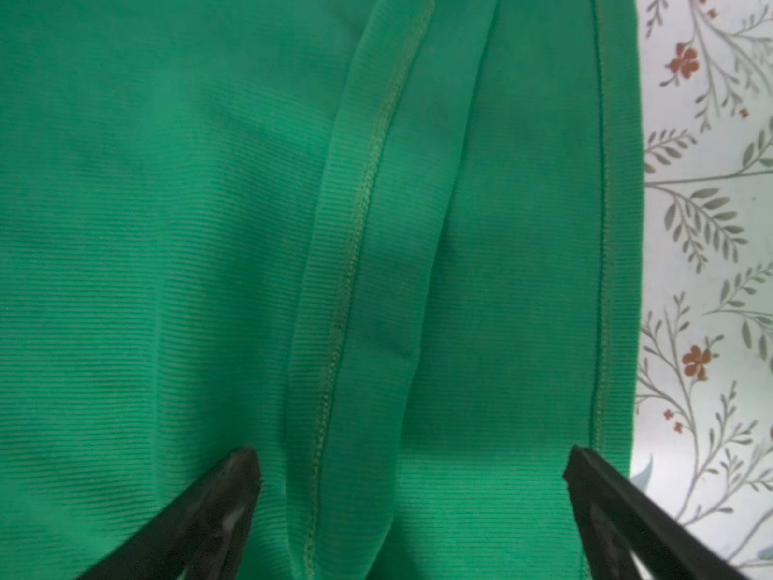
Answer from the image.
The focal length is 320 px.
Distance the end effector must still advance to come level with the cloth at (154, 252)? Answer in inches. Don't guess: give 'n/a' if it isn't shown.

1.2 in

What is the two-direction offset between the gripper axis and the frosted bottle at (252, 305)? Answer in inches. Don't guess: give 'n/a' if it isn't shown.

n/a

